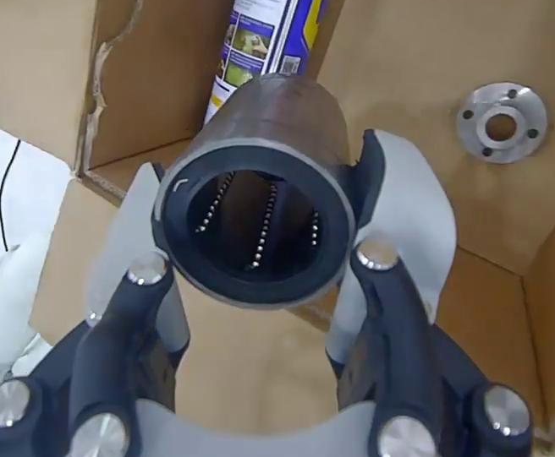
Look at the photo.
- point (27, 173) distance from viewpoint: 55.2in
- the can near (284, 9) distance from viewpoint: 10.0in
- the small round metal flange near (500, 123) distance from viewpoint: 10.9in
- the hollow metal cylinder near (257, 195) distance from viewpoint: 5.2in
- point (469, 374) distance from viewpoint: 3.2in
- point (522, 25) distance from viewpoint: 9.8in
